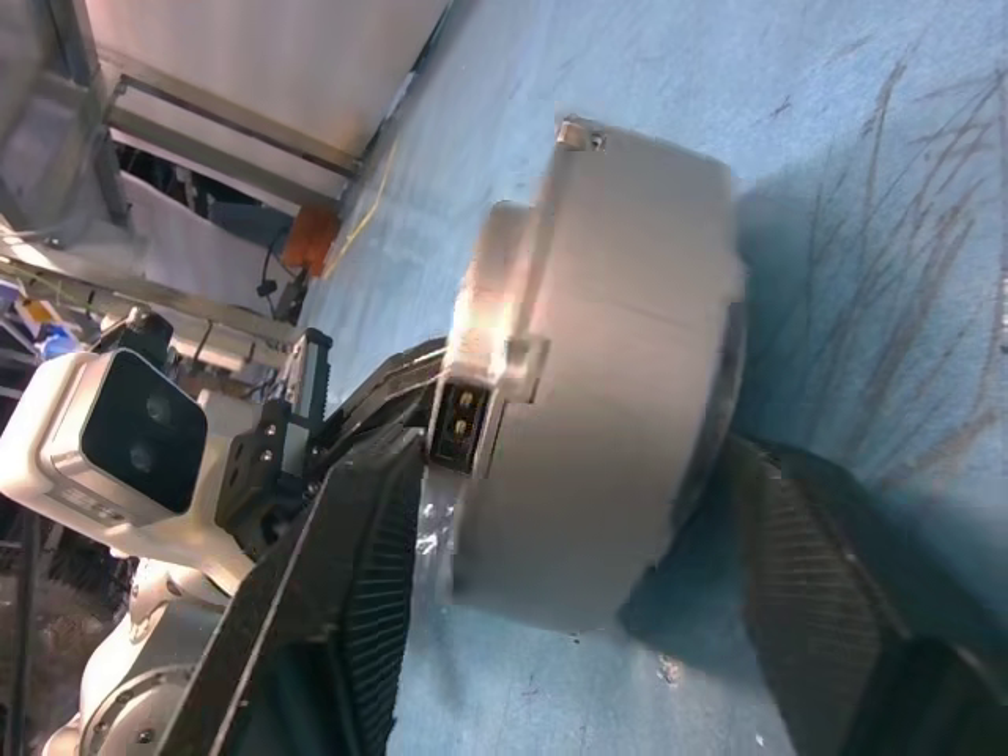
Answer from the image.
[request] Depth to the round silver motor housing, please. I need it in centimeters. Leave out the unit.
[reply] 8.6
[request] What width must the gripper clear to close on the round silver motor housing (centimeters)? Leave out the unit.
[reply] 4.4
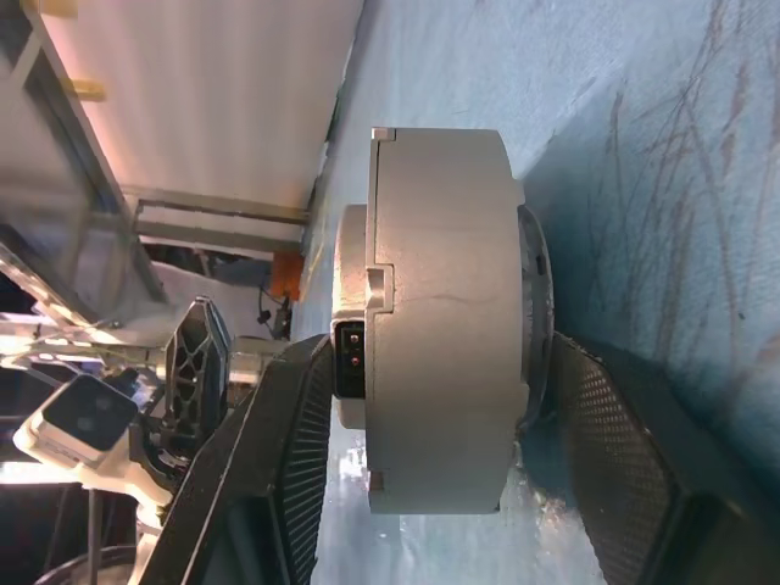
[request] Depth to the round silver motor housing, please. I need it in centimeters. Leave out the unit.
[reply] 8.5
